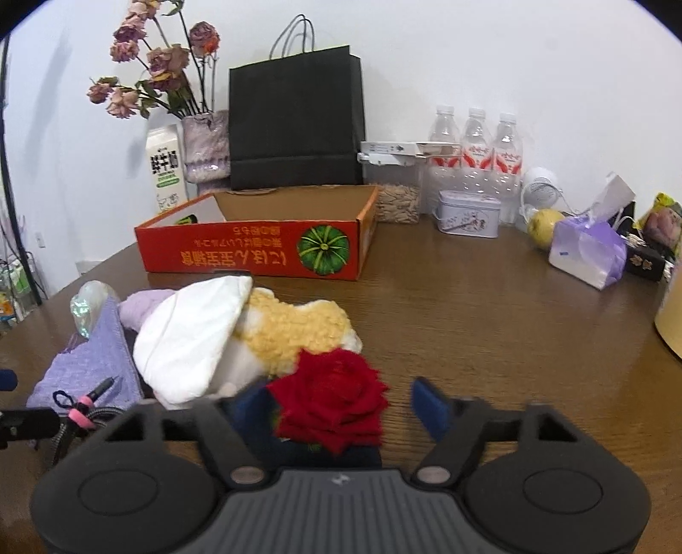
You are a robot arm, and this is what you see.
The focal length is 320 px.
From the lens, the spot at pixel (490, 109) is about four hundred seventy-one millimetres away.
The real-world distance between the spot at pixel (449, 207) and the spot at pixel (474, 123) is approximately one hundred ninety-nine millimetres.
Between the spot at pixel (527, 286) and the spot at pixel (96, 344), the more distant from the lens is the spot at pixel (527, 286).
